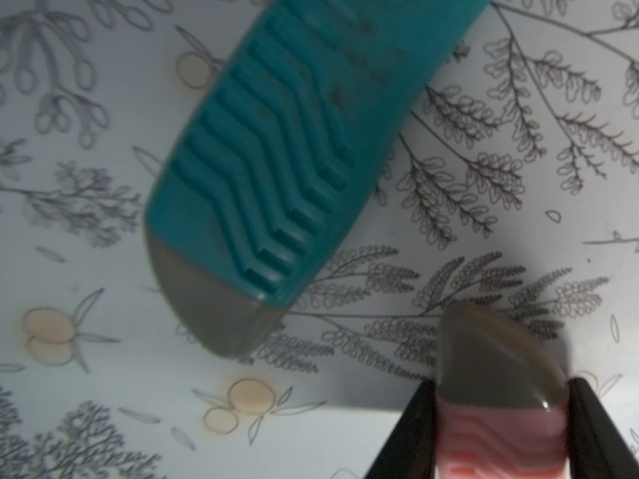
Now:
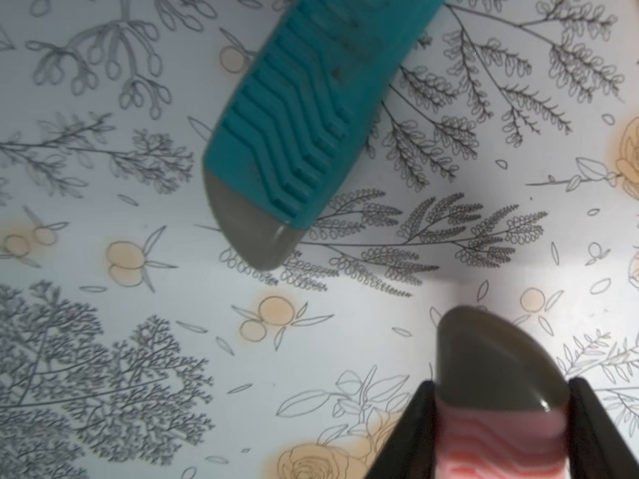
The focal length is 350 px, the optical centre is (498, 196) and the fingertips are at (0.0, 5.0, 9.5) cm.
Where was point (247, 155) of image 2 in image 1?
[207, 210]
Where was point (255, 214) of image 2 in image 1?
[218, 289]
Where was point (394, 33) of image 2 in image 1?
[422, 40]
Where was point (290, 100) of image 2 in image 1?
[268, 133]
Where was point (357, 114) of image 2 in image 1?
[365, 153]
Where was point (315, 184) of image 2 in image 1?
[303, 249]
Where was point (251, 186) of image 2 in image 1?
[211, 252]
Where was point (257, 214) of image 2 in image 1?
[220, 289]
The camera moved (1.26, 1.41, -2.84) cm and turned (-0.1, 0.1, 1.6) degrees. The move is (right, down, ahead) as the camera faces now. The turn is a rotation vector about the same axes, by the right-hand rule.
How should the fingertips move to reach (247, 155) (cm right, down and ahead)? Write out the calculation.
Same point in image 1: (207, 210)
Lens distortion: small
Without the rotation = (207, 210) rotated by (0.1, -0.1, -1.6) degrees = (206, 218)
Disparity in y = 218 − 155 = 63 px
Pixels from centre = 218 − 196 = 22 px
Depth = (focal length × move down − pixels from centre × move ahead) ÷ disparity = (350 × 1.41 − 22 × (-2.84)) ÷ 63 = (493.5 − (-62.48)) ÷ 63 = 555.98 ÷ 63 = 8.8 cm
Right of the camera = (x − centre x) × depth ÷ focal length = (247 − 498) × 8.8 ÷ 350 = -6.3 cm
Down from the camera = (y − centre y) × depth ÷ focal length = (155 − 196) × 8.8 ÷ 350 = -1.0 cm
Offset = (right, down, depth) − fingertips = (-6.3, -1.0, 8.8) − (0.0, 5.0, 9.5) = (-6.3, -6.0, -0.7) cm
If I closed now, would that point be between the fingertips? no
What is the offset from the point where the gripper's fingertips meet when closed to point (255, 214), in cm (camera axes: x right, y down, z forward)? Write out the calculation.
Same point in image 1: (218, 289)
Lens distortion: small
Without the rotation = (218, 289) rotated by (0.1, -0.1, -1.6) degrees = (220, 296)
Disparity in y = 296 − 214 = 82 px
Pixels from centre = 296 − 196 = 100 px
Depth = (focal length × move down − pixels from centre × move ahead) ÷ disparity = (350 × 1.41 − 100 × (-2.84)) ÷ 82 = (493.5 − (-284)) ÷ 82 = 777.5 ÷ 82 = 9.5 cm
Right of the camera = (x − centre x) × depth ÷ focal length = (255 − 498) × 9.5 ÷ 350 = -6.6 cm
Down from the camera = (y − centre y) × depth ÷ focal length = (214 − 196) × 9.5 ÷ 350 = 0.5 cm
Offset = (right, down, depth) − fingertips = (-6.6, 0.5, 9.5) − (0.0, 5.0, 9.5) = (-6.6, -4.5, 0.0) cm
If I closed now, would that point be between the fingertips? no
